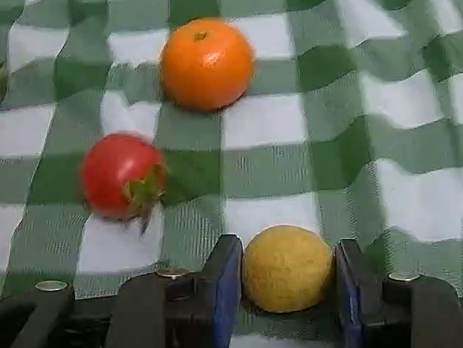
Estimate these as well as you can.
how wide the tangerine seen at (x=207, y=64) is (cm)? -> 3.9cm.
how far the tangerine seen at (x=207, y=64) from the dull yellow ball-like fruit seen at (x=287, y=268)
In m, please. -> 0.105m.
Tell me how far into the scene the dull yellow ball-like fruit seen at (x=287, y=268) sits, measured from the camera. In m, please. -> 0.133m.
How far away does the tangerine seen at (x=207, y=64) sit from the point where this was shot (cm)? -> 21.4cm.
